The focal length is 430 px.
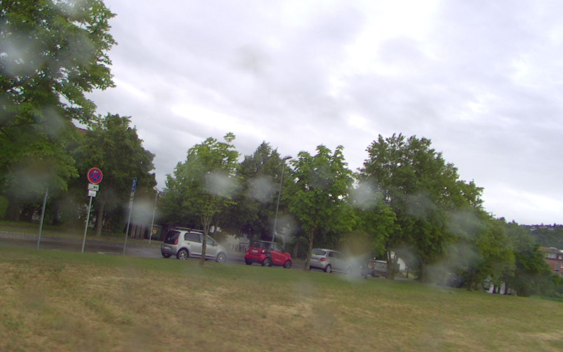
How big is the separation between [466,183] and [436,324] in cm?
2764

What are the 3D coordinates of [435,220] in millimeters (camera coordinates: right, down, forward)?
(10535, 3044, 30720)

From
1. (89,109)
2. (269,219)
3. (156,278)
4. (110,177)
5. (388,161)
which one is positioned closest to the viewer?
(156,278)

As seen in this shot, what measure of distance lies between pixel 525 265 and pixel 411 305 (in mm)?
43162

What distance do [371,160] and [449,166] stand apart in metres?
6.84

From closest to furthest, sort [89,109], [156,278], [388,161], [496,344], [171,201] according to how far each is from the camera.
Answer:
[496,344]
[156,278]
[89,109]
[388,161]
[171,201]

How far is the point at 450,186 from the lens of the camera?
34.0 meters

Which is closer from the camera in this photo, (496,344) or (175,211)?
(496,344)

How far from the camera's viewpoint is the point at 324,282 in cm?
1939

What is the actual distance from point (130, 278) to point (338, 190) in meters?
15.9

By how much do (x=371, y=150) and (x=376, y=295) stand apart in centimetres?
1756

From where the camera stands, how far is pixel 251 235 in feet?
141

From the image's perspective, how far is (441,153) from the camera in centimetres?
3335

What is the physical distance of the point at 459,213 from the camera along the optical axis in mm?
33229

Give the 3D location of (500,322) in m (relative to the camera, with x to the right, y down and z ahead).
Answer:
(6.57, 4.28, 13.32)

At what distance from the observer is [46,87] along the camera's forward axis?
11697 millimetres

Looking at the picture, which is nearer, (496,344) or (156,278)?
(496,344)

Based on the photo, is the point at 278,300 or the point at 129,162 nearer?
the point at 278,300

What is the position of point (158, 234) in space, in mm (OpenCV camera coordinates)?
(-10343, 4753, 35700)

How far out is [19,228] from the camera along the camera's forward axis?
2589cm

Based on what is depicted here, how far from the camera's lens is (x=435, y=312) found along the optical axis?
13.6m

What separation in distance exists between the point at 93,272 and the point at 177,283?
1976 millimetres

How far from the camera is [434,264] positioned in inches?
1377
